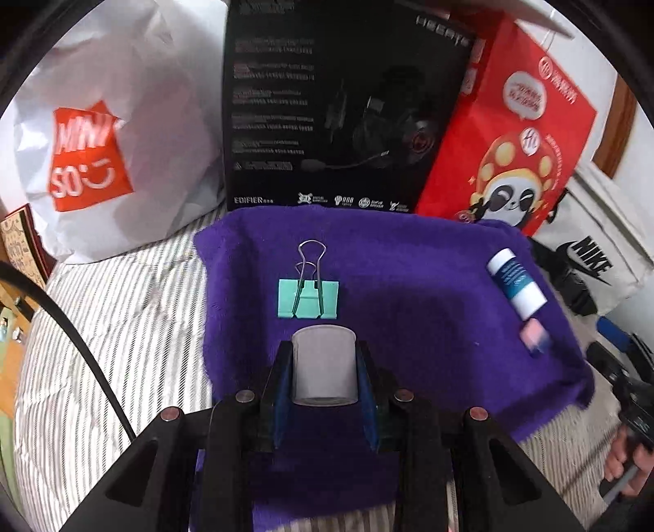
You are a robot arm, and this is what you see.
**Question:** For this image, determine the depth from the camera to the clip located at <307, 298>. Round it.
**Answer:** 17 cm

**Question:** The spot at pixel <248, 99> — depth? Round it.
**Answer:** 16 cm

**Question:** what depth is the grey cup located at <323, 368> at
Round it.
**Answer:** 9 cm

